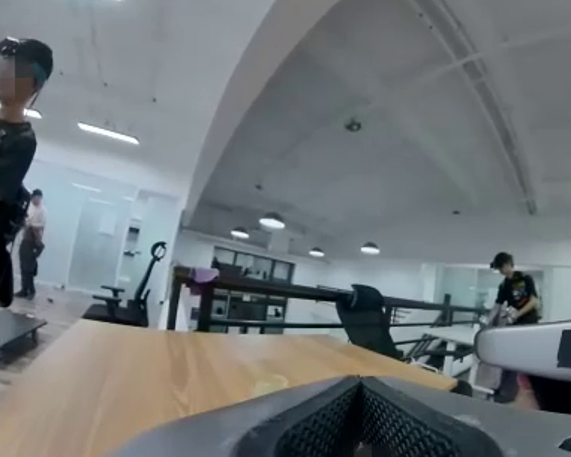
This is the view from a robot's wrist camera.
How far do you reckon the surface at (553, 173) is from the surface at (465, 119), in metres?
2.014 metres

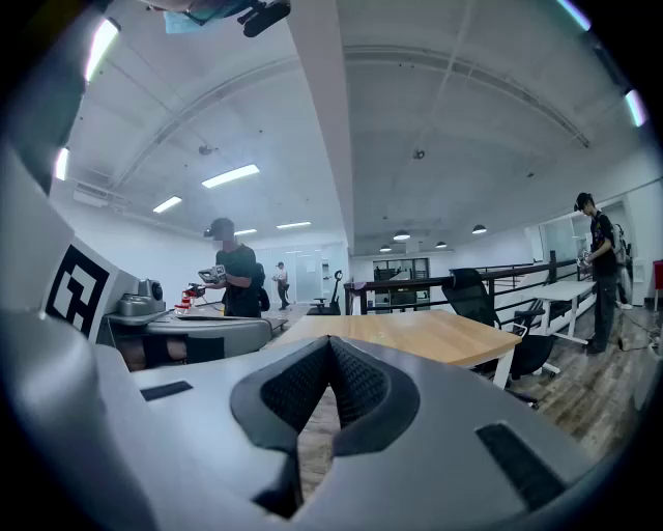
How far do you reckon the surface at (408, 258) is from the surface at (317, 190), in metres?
4.769 metres

